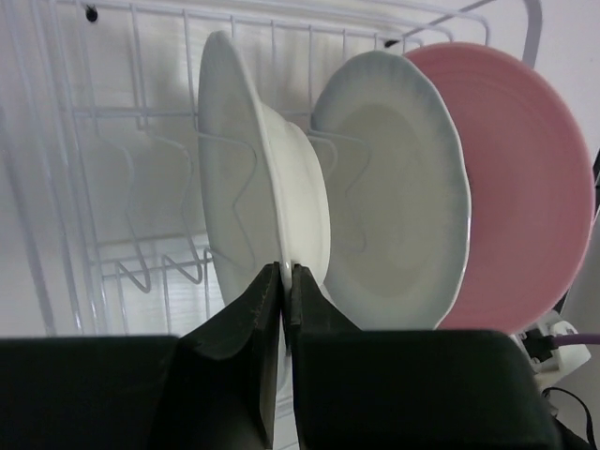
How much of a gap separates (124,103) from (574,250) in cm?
28.0

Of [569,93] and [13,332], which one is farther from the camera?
[569,93]

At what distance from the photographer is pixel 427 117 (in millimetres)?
170

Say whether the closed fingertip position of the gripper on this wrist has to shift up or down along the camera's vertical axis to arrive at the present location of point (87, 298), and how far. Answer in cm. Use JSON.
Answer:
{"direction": "down", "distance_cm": 3.6}

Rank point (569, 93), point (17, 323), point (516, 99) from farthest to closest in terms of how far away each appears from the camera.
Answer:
point (569, 93), point (17, 323), point (516, 99)

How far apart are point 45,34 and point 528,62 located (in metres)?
0.31

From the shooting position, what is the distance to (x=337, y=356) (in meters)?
0.03

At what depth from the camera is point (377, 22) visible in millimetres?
309

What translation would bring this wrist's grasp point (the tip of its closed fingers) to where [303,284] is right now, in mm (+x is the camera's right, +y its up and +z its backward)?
(7, 0, 33)

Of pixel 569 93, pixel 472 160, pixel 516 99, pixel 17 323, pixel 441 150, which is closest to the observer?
pixel 441 150

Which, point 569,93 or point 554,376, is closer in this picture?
point 554,376

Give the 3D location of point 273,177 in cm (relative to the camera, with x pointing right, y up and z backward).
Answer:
(-1.1, 1.7, -13.2)

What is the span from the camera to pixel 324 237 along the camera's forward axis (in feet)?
0.56

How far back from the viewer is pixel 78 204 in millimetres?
250

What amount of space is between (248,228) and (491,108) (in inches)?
5.92

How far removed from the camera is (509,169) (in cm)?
20.2

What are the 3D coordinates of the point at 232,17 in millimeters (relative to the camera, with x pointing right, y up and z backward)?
(-50, 145, -254)

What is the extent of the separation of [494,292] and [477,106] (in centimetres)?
11.0

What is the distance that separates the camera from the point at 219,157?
0.22 metres

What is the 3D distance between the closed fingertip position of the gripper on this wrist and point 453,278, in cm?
7.9

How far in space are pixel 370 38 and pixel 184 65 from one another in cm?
15.8

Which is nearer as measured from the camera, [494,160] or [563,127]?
[563,127]

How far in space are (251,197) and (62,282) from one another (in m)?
0.17

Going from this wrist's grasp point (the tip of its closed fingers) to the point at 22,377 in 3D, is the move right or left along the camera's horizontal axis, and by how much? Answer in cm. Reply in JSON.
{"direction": "left", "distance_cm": 1.7}

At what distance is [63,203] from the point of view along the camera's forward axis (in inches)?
9.68

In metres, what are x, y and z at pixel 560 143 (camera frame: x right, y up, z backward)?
(0.127, 0.040, -0.180)

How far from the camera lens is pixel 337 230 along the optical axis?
0.27 metres
